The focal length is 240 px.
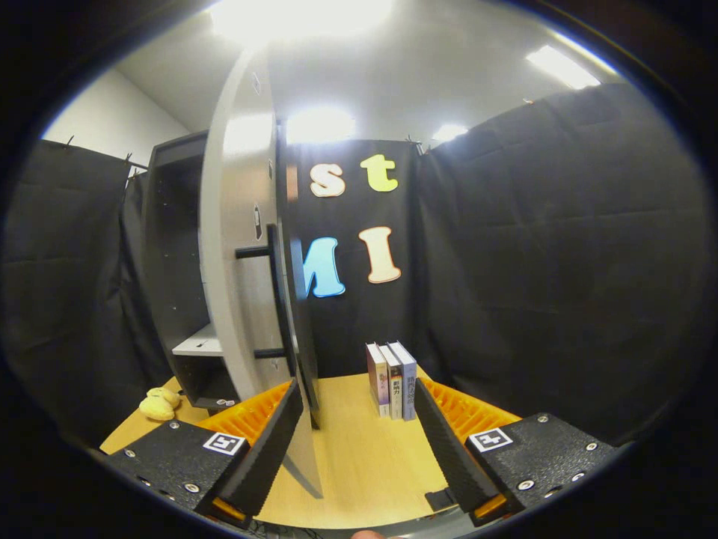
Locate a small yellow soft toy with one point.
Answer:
(159, 404)

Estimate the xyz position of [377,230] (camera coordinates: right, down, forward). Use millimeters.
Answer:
(94, -233, 1249)

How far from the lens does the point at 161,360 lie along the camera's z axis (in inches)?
34.18

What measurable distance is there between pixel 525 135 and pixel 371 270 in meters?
1.030

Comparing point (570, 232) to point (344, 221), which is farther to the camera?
point (344, 221)

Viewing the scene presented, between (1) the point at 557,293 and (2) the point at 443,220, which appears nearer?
(1) the point at 557,293

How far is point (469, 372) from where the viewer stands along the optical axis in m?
0.964

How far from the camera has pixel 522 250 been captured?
2.517 ft

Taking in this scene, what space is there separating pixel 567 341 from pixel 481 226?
0.649m

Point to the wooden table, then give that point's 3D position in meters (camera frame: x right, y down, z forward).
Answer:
(363,457), at (0.008, 0.533, 0.437)

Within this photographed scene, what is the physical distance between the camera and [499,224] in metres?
0.862

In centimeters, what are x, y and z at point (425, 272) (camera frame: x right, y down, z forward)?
(35.5, 1.9, 127.1)

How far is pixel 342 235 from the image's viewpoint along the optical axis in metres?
1.217

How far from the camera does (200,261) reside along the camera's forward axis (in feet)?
2.436

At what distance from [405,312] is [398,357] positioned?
0.636 m

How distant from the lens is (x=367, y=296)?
1.226 m

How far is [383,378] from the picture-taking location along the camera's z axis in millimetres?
604

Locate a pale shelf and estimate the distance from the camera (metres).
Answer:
(198, 344), 0.535 metres

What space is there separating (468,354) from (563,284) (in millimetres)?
576

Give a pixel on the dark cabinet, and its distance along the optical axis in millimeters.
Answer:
(172, 247), 566 millimeters

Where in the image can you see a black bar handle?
(278, 296)

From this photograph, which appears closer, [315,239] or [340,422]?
[340,422]
